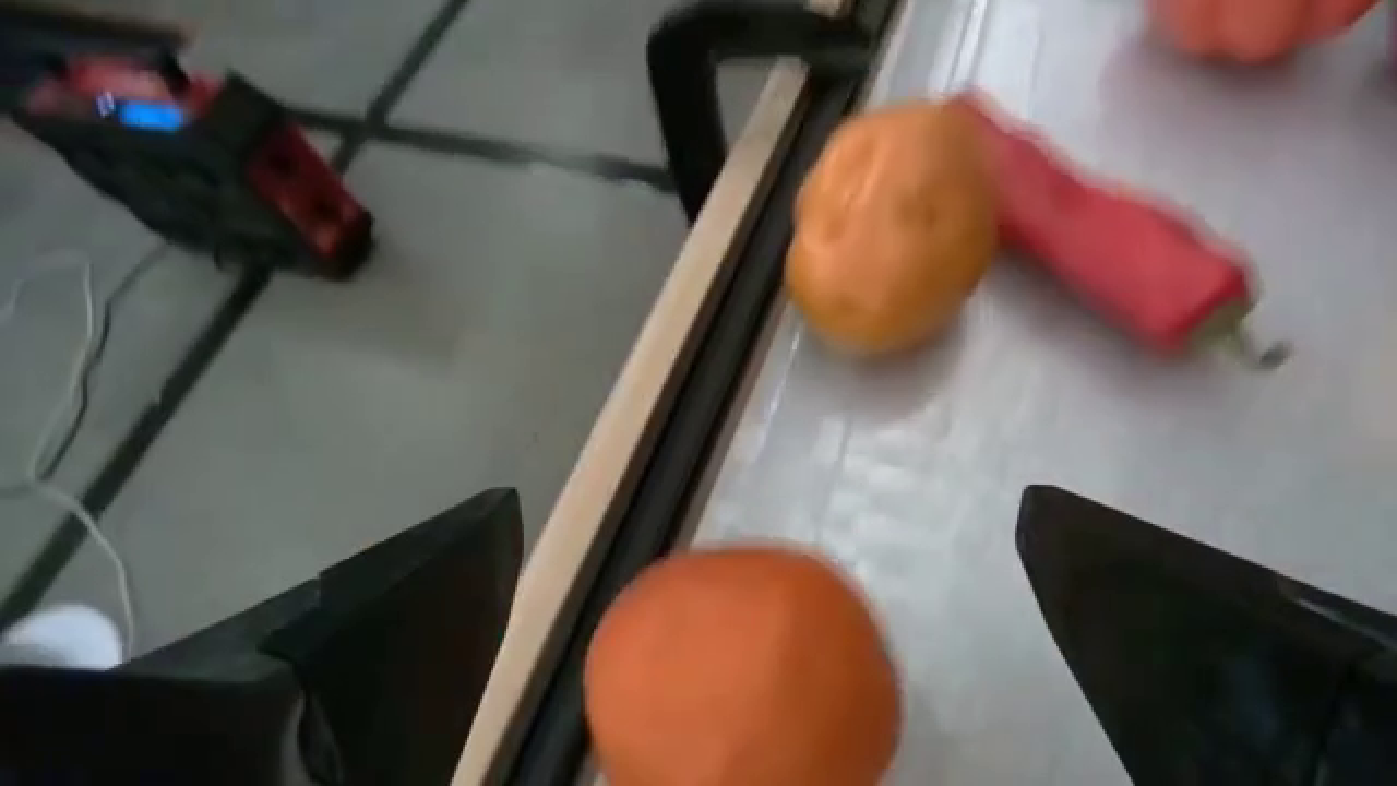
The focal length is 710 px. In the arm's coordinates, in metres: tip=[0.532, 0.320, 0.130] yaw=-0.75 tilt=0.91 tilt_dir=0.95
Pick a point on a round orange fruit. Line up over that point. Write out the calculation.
Round orange fruit: at (743, 671)
Where the gripper would land: (795, 619)
Error right in the picture ≈ -0.011 m
Error up in the picture ≈ -0.012 m
Picture right, in the arm's axes = (cos(yaw), sin(yaw)) = (cos(-0.75), sin(-0.75)) = (0.732, -0.682)
Picture up, in the arm's axes = (-sin(yaw), cos(yaw)) = (0.682, 0.732)
Move = error right × picture right + error up × picture up = -0.011 × (0.732, -0.682) + (-0.012) × (0.682, 0.732) = (-0.016, -0.001) m
Goal = tip + move = (0.532, 0.320) + (-0.016, -0.001) = (0.516, 0.319) m
Distance to move = √((-0.016)² + (-0.001)²) = 0.016 m
Lined up already (within 0.02 m)? 0.016 < 0.02, so yes
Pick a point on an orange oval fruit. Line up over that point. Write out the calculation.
Orange oval fruit: at (896, 219)
Where the gripper would land: (795, 619)
Error right in the picture ≈ 0.038 m
Error up in the picture ≈ 0.118 m
Picture right, in the arm's axes = (cos(yaw), sin(yaw)) = (cos(-0.75), sin(-0.75)) = (0.732, -0.682)
Picture up, in the arm's axes = (-sin(yaw), cos(yaw)) = (0.682, 0.732)
Move = error right × picture right + error up × picture up = 0.038 × (0.732, -0.682) + 0.118 × (0.682, 0.732) = (0.108, 0.060) m
Goal = tip + move = (0.532, 0.320) + (0.108, 0.060) = (0.640, 0.380) m
Distance to move = √(0.108² + 0.060²) = 0.124 m
Lined up already (within 0.02 m)? 0.124 ≥ 0.02, so no
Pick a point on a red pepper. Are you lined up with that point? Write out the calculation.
Red pepper: at (1109, 245)
Where the gripper would land: (795, 619)
Error right in the picture ≈ 0.108 m
Error up in the picture ≈ 0.119 m
Picture right, in the arm's axes = (cos(yaw), sin(yaw)) = (cos(-0.75), sin(-0.75)) = (0.732, -0.682)
Picture up, in the arm's axes = (-sin(yaw), cos(yaw)) = (0.682, 0.732)
Move = error right × picture right + error up × picture up = 0.108 × (0.732, -0.682) + 0.119 × (0.682, 0.732) = (0.160, 0.013) m
Goal = tip + move = (0.532, 0.320) + (0.160, 0.013) = (0.692, 0.333) m
Distance to move = √(0.160² + 0.013²) = 0.161 m
Lined up (within 0.02 m)? 0.161 ≥ 0.02, so no
